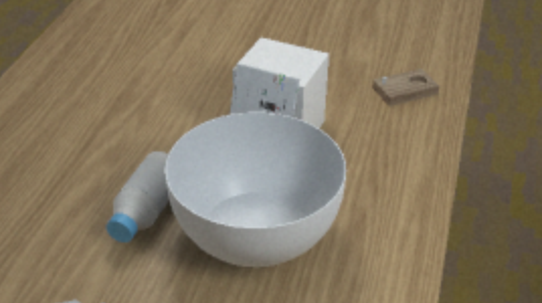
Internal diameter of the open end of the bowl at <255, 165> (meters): 0.179
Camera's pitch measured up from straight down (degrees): 51
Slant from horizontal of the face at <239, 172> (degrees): 55
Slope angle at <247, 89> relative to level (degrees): 69
